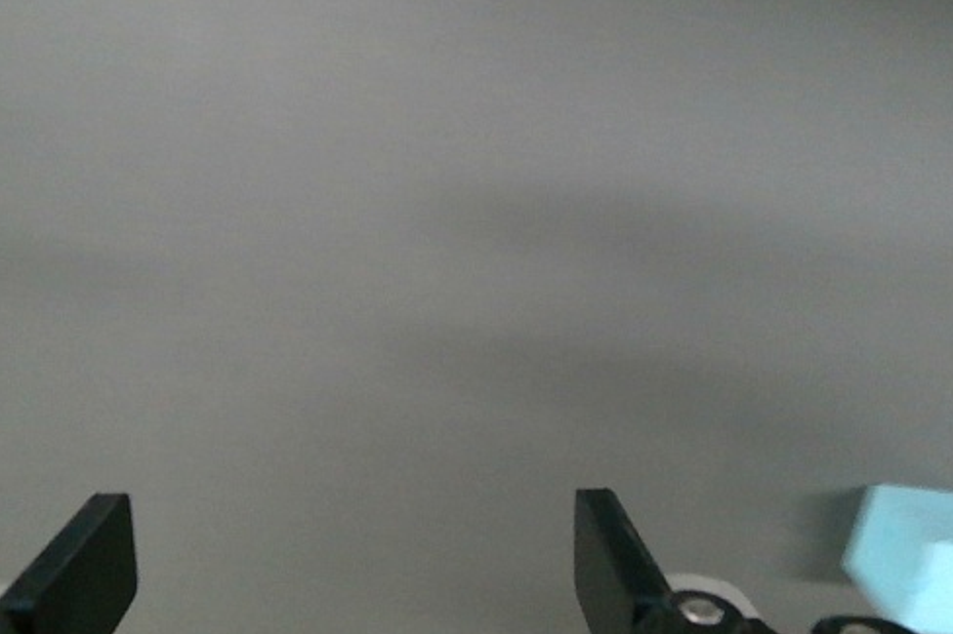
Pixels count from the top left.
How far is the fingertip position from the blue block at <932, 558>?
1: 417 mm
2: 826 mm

1

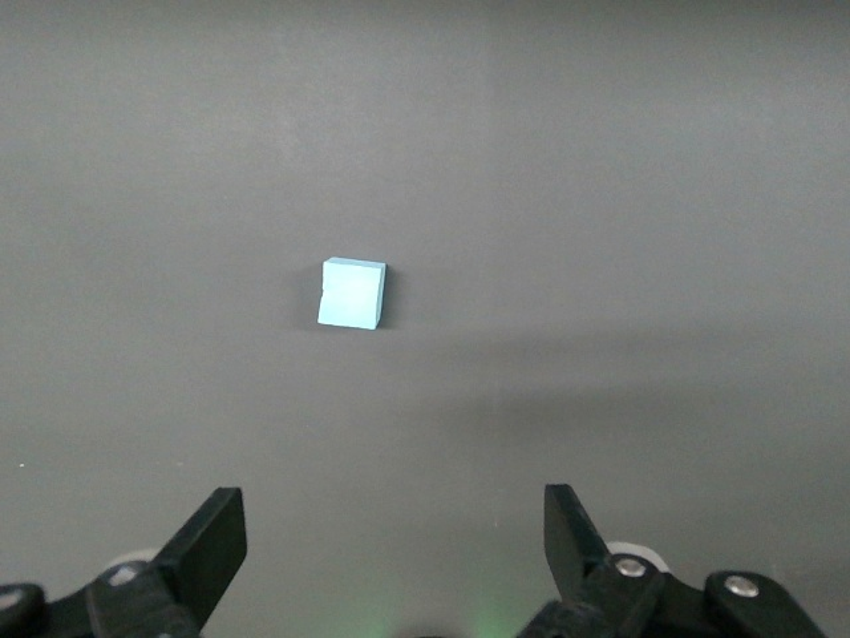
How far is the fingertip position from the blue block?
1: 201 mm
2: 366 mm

2

